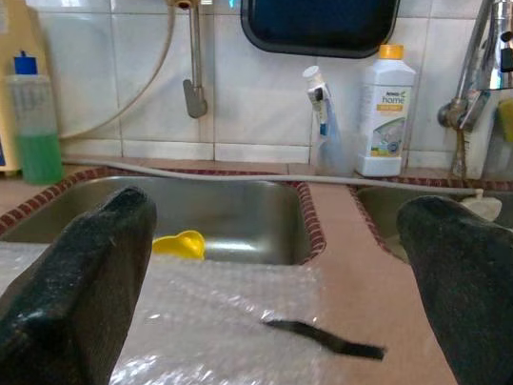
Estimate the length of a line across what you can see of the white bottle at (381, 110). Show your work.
True span ≈ 7.5 cm
Edges: (361, 108), (406, 113)
Span in the image = √((406 - 361)² + (113 - 108)²) = 45 px
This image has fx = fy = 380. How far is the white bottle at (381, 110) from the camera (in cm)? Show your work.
Depth = focal length × true span / span in the image = 380 × 7.5 / 45 = 63.3 cm
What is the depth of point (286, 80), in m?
0.716
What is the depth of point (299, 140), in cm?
74.7
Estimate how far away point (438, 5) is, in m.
0.653
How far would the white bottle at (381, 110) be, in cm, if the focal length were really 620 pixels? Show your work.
Depth = focal length × true span / span in the image = 620 × 7.5 / 45 = 103.3 cm
